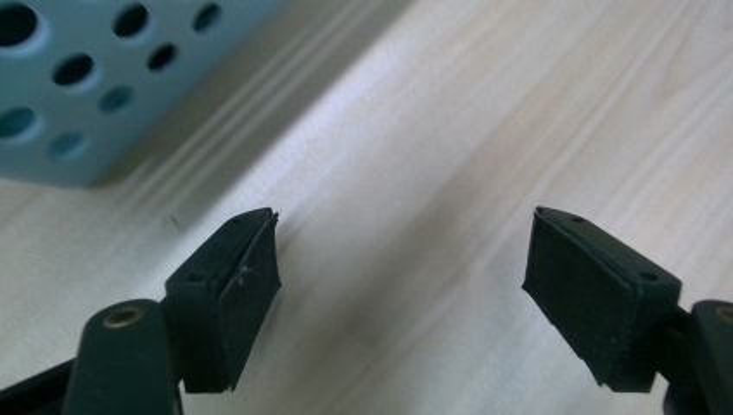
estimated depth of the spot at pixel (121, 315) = 6.2 centimetres
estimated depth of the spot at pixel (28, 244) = 10.4 centimetres
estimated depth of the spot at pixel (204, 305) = 6.3 centimetres
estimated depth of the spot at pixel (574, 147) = 12.9 centimetres
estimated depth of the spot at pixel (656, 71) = 13.7 centimetres
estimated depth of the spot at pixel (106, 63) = 7.8 centimetres
